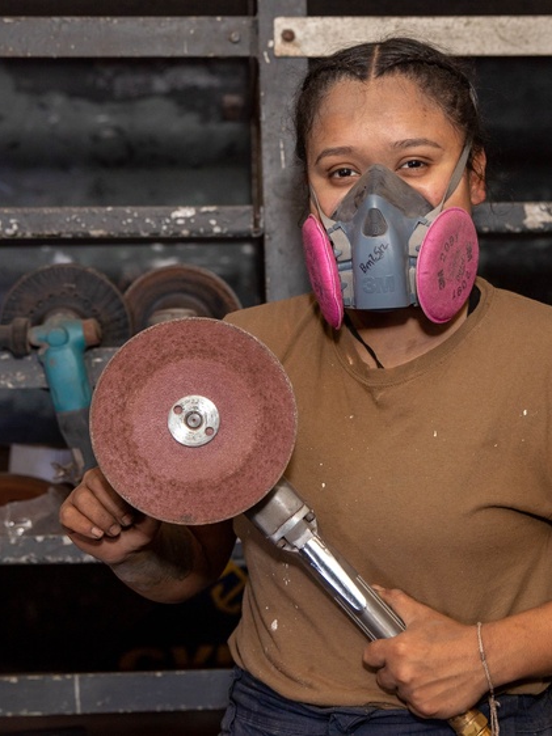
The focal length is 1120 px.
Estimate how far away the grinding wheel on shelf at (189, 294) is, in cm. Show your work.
Endpoints: (125, 306), (233, 289)
Physical size ≈ 23.7 cm
Size in pixels = √((233 − 125)² + (306 − 289)²) = 109 px
Depth = focal length × physical size / size in pixels = 1120 × 23.7 / 109 = 243.5 cm
